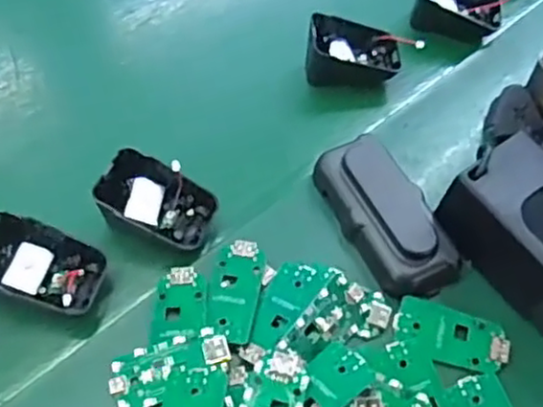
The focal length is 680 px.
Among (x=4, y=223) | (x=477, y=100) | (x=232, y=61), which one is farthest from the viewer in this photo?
(x=232, y=61)

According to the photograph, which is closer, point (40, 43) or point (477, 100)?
point (477, 100)

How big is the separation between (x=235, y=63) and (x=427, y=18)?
157 millimetres

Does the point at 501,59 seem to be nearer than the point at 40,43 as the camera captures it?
Yes

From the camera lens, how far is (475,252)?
406 millimetres

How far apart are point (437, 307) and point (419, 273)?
0.075 ft

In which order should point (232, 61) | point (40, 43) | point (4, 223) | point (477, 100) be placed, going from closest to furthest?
point (4, 223) → point (477, 100) → point (232, 61) → point (40, 43)

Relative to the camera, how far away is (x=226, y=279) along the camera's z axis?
396mm

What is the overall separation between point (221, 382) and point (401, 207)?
0.147m

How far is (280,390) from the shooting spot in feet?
1.147

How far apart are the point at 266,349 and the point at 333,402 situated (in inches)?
1.80

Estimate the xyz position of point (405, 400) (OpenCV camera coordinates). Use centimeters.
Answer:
(7.1, 10.4, 36.1)

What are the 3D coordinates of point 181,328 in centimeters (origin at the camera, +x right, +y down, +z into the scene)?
(-4.9, 6.9, 37.9)

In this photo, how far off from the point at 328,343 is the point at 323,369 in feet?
0.055

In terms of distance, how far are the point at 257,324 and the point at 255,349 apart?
0.015 meters

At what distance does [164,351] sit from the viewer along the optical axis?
0.371 metres

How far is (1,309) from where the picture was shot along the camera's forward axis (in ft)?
1.336

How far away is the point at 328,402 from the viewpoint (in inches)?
13.77

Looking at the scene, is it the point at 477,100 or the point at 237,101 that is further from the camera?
the point at 237,101

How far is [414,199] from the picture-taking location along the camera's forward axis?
1.360ft

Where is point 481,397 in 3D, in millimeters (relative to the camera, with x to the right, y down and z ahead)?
(114, 105, 369)

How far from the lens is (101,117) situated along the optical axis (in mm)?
733

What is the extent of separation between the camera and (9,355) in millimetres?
395
